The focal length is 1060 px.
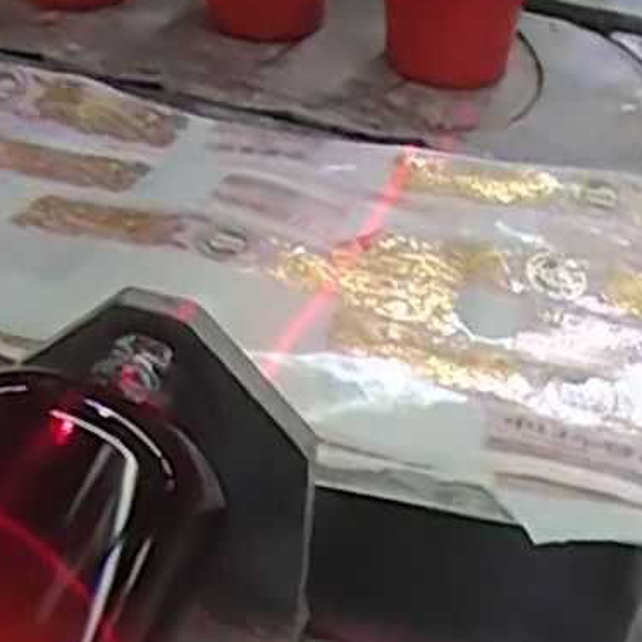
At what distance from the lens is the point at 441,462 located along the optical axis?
35.1 cm

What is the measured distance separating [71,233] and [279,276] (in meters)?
0.09

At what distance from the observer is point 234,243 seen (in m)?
0.43

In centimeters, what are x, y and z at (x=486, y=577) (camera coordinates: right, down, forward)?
(5.8, 9.0, 37.8)

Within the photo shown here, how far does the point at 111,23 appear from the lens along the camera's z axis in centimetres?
62.7

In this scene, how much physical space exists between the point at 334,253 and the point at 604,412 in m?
0.12

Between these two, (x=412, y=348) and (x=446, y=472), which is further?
(x=412, y=348)

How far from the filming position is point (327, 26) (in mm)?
630

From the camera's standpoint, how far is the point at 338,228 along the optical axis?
17.61 inches

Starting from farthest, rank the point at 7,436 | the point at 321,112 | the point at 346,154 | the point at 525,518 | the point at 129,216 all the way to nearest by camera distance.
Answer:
the point at 321,112 > the point at 346,154 > the point at 129,216 > the point at 525,518 > the point at 7,436

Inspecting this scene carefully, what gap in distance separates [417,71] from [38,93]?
210 mm

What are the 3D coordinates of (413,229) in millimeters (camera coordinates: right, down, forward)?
(40, -39, 454)

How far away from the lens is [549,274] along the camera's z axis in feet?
1.45

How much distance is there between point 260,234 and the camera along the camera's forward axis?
0.43 m

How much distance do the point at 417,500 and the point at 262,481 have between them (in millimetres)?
54

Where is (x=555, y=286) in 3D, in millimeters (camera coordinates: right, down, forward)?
(97, -14, 436)

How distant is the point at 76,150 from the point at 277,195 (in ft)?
0.34

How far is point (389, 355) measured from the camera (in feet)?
1.31

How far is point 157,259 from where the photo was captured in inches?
16.43

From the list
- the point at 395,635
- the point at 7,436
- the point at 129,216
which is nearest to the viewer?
the point at 7,436

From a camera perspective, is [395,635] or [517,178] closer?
[395,635]

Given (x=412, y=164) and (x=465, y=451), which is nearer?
(x=465, y=451)

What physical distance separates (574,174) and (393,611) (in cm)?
21.6
